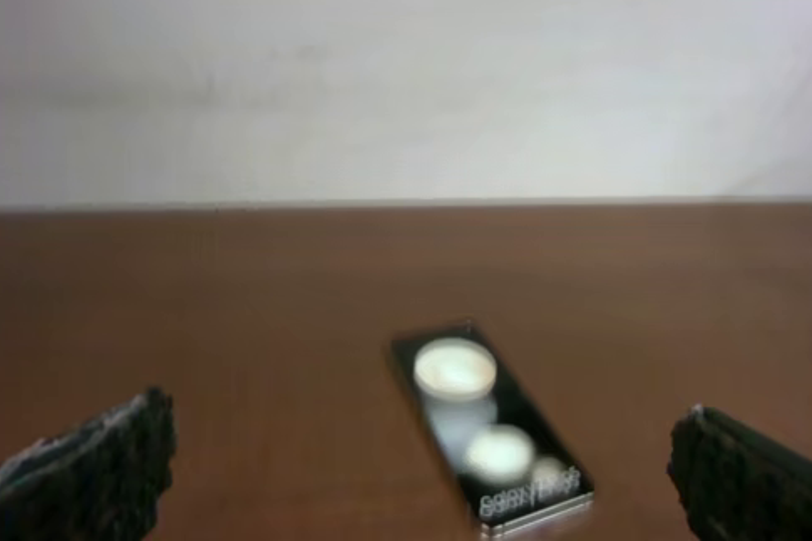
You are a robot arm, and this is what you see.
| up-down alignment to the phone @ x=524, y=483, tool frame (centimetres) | down 17.9 |
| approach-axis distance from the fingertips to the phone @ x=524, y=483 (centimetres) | 13.9 |
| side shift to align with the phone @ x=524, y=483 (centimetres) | right 5.0 |
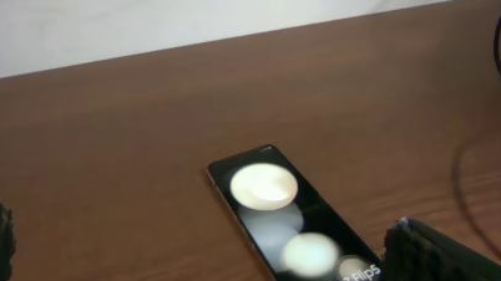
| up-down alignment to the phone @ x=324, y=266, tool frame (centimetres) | down 15.2 |
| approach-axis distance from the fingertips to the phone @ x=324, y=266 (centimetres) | 12.3 |
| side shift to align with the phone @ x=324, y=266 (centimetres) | right 8.0 |
